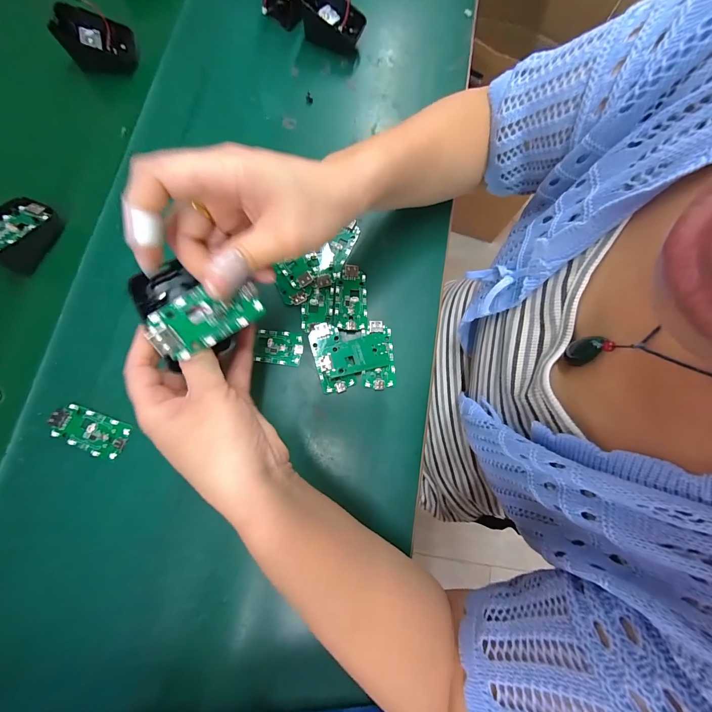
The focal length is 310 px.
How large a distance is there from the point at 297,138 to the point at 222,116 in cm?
8.1

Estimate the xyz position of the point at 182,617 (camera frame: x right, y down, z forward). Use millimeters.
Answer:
(-136, 204, 246)

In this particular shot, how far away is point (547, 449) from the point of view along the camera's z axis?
0.185 meters

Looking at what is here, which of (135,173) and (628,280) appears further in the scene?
(628,280)

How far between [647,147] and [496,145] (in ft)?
0.366

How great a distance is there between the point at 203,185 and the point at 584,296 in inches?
8.85

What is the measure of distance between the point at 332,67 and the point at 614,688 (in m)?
0.553

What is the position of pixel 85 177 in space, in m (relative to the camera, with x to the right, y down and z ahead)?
(-1.025, -0.678, 1.193)

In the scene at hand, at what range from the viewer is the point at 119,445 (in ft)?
0.881

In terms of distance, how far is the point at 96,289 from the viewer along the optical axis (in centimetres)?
30.1

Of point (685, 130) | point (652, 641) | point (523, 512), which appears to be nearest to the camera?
point (652, 641)

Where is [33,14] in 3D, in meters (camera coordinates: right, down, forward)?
(-0.830, -0.879, 0.811)

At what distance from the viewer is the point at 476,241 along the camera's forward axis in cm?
115.9

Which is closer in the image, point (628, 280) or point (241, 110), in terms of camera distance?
point (628, 280)

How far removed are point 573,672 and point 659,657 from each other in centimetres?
3.8

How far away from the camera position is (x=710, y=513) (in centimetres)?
12.1

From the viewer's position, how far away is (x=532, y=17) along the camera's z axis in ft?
2.822

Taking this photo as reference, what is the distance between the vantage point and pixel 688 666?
0.114m

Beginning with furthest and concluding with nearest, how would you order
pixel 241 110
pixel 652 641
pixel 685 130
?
pixel 241 110
pixel 685 130
pixel 652 641

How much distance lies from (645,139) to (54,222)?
472mm

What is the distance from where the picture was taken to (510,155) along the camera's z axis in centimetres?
25.6

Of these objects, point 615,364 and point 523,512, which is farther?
point 523,512

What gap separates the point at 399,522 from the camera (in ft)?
0.870
